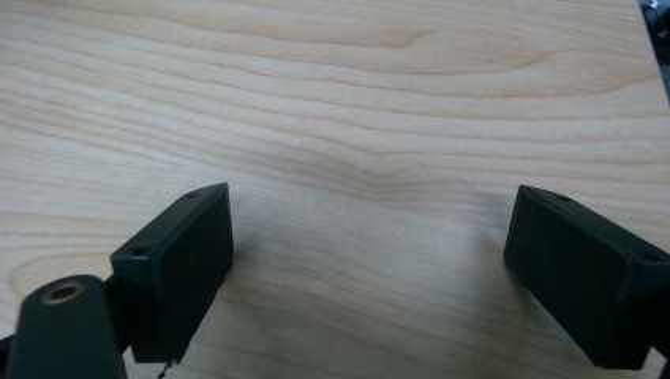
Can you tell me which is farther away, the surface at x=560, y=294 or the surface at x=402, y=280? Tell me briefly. I'd go with the surface at x=402, y=280.
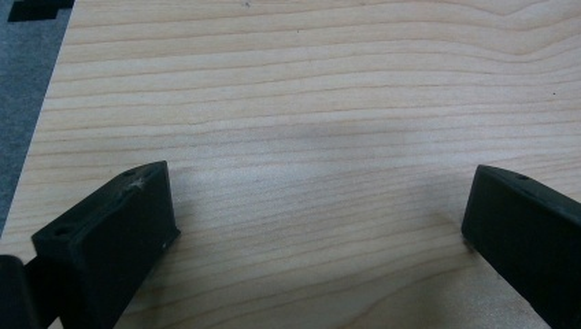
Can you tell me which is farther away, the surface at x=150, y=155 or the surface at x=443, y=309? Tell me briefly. I'd go with the surface at x=150, y=155.
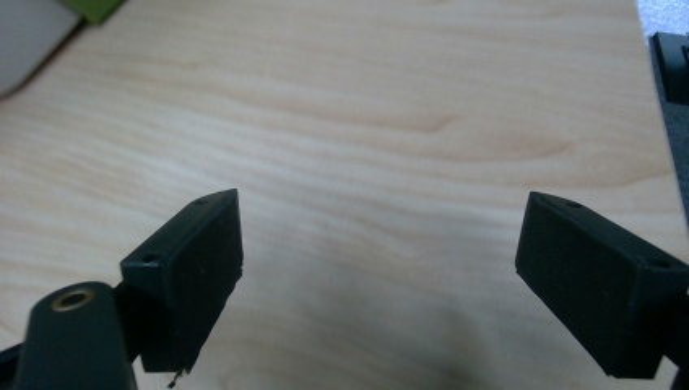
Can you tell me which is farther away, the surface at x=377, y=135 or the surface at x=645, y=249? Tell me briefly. I'd go with the surface at x=377, y=135.
